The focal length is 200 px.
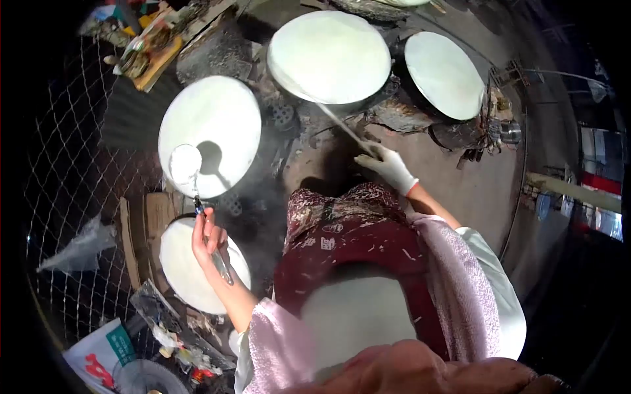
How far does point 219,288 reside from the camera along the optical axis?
336 mm

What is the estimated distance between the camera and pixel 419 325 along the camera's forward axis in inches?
6.66

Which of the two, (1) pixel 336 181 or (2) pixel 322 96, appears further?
(1) pixel 336 181

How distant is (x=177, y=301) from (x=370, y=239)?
3.228 feet

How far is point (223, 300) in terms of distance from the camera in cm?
34.4

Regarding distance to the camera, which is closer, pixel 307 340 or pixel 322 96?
pixel 307 340

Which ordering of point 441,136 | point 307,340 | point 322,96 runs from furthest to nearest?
point 441,136 → point 322,96 → point 307,340

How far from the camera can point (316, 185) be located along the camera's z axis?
1.361 m

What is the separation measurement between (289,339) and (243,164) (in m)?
0.480

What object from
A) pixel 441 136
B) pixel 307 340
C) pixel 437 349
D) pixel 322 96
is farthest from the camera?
pixel 441 136

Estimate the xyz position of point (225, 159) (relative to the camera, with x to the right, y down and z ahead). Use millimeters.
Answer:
(-301, -143, 511)

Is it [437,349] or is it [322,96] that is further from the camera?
[322,96]

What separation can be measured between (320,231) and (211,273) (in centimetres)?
22.8

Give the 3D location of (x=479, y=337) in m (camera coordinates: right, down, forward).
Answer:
(0.132, 0.113, 0.116)

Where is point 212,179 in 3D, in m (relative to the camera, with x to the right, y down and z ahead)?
(-0.345, -0.090, 0.515)

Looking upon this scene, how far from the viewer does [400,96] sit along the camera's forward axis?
2.303 feet

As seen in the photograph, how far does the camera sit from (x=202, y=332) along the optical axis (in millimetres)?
788

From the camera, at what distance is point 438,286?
8.00 inches

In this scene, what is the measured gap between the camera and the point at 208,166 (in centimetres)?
50.3

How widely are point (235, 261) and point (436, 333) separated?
58.2cm

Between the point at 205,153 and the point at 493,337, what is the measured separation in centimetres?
70.8

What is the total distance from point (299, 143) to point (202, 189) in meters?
0.845

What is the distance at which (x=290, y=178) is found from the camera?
51.52 inches
